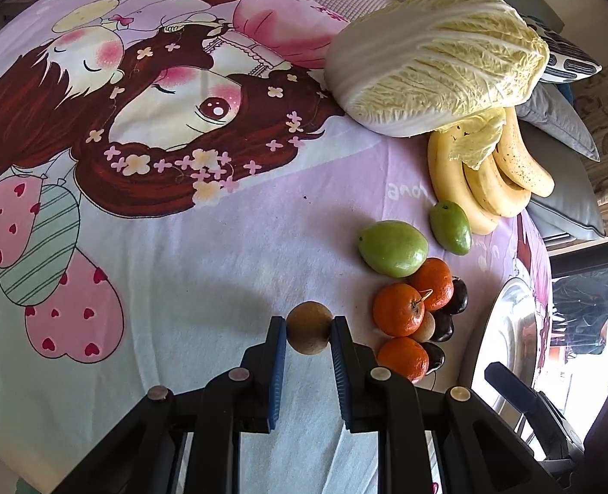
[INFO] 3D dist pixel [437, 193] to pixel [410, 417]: 0.23 m
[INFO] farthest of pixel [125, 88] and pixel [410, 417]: Pixel [125, 88]
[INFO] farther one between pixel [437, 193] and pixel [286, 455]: Pixel [437, 193]
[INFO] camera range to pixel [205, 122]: 0.15 m
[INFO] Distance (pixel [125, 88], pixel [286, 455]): 0.27 m
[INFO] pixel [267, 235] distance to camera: 0.16 m
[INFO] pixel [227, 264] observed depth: 0.14 m
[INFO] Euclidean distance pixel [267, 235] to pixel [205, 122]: 0.09 m
